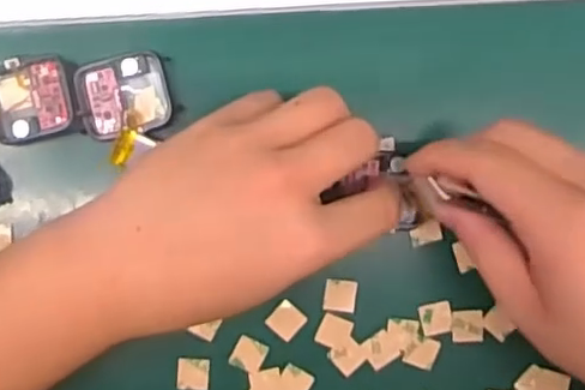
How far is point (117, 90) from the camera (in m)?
0.335
